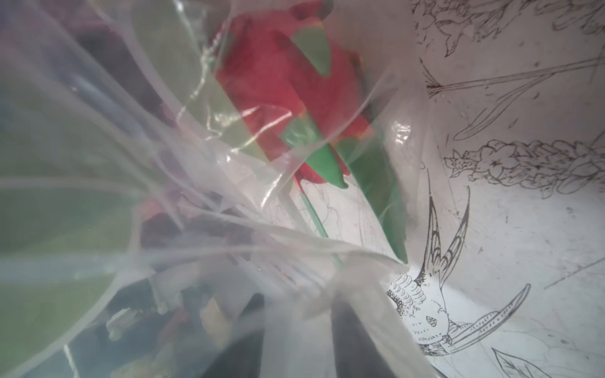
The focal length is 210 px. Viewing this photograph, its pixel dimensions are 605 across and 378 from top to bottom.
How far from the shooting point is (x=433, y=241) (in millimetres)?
163

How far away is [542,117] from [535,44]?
0.109 ft

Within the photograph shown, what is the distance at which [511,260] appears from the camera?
0.434 feet

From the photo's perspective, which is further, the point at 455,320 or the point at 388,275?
the point at 388,275

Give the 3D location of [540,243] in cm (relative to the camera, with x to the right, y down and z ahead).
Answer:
(13.9, 3.1, 12.1)

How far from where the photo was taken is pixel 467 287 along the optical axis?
0.154m

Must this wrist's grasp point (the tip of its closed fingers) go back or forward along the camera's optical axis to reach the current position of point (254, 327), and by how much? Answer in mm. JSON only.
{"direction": "back", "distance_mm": 18}

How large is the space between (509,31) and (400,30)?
58 millimetres

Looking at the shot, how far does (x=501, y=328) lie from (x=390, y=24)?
0.209 metres

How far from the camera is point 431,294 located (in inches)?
6.87

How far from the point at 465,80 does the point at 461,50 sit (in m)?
0.016

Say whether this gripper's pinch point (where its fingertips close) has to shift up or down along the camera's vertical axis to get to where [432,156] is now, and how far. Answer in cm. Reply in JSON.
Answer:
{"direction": "up", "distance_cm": 7.0}

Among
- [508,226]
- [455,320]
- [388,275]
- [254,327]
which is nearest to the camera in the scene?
[254,327]

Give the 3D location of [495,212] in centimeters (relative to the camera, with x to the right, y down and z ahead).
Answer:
(12.4, 1.6, 13.2)

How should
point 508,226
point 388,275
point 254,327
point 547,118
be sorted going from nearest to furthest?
point 254,327 → point 547,118 → point 508,226 → point 388,275

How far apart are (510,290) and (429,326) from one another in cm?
7.2

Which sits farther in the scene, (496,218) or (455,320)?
(455,320)

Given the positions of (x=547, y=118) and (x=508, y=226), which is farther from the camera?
(x=508, y=226)

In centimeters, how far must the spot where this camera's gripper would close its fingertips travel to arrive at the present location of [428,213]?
12.3

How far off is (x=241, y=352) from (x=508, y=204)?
16.1 cm

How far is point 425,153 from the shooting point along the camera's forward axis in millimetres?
152

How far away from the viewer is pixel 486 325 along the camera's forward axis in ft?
0.496

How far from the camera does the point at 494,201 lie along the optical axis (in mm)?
131

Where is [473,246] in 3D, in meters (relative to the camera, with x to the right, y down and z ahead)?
(0.121, 0.039, 0.145)

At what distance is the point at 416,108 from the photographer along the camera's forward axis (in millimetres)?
149

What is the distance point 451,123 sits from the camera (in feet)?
0.450

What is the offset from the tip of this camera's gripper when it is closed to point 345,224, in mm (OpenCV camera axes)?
(51, -13, 128)
